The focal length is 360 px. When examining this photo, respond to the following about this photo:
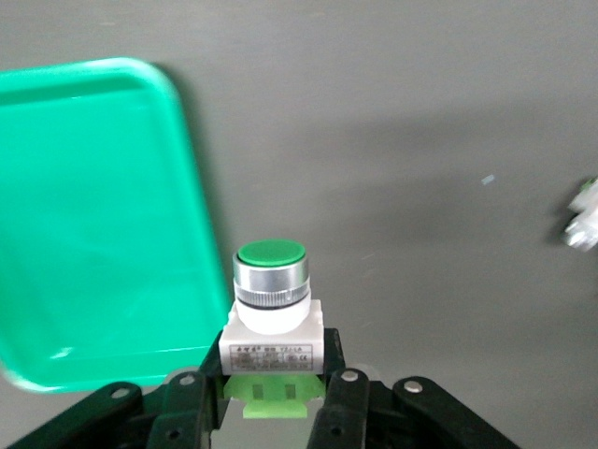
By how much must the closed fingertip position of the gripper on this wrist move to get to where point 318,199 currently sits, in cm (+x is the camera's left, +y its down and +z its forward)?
(-2.6, -9.0, 18.5)

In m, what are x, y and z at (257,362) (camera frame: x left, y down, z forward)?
(0.016, 0.049, 0.131)

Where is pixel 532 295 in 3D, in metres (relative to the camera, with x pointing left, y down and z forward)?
(-0.250, 0.072, 0.390)

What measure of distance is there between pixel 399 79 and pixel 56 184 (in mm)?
329

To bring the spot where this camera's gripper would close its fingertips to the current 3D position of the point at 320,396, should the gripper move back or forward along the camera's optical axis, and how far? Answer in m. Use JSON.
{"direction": "back", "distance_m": 0.028}

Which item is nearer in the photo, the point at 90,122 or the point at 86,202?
the point at 90,122

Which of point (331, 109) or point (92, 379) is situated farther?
point (92, 379)

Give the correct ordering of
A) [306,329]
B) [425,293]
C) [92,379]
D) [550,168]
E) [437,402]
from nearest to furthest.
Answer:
[437,402] < [306,329] < [550,168] < [425,293] < [92,379]

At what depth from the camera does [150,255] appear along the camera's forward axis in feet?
1.223

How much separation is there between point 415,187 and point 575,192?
0.503 feet

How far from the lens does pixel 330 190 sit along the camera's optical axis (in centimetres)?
34.5

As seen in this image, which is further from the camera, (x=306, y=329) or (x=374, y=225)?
(x=374, y=225)

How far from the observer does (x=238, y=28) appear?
0.290m

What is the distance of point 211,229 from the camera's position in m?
0.340

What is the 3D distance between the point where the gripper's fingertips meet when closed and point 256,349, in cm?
3.9

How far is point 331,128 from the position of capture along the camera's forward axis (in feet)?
1.055

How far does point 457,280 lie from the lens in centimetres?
38.4

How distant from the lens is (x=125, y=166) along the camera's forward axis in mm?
334

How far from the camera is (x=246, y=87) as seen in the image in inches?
12.12

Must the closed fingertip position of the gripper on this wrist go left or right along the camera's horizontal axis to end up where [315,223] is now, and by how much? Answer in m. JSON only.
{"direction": "right", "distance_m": 0.024}

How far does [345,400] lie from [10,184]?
38.8 centimetres

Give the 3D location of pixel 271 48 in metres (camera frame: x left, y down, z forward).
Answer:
(0.025, -0.148, 0.296)

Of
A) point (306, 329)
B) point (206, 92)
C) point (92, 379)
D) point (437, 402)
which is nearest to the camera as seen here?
point (437, 402)

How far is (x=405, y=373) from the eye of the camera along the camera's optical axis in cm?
44.0

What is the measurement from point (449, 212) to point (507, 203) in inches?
2.18

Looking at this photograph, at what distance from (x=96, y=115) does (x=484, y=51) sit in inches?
13.14

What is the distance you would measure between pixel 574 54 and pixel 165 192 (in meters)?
0.371
